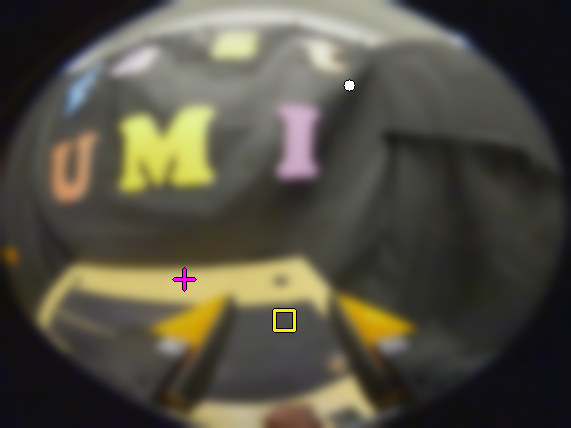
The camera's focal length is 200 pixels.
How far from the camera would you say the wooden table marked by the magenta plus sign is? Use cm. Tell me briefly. Looks like 55.9cm.
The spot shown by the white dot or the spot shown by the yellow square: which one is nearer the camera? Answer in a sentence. The spot shown by the yellow square is closest.
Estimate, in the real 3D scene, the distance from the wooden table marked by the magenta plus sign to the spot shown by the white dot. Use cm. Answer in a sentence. I get 114.1cm.
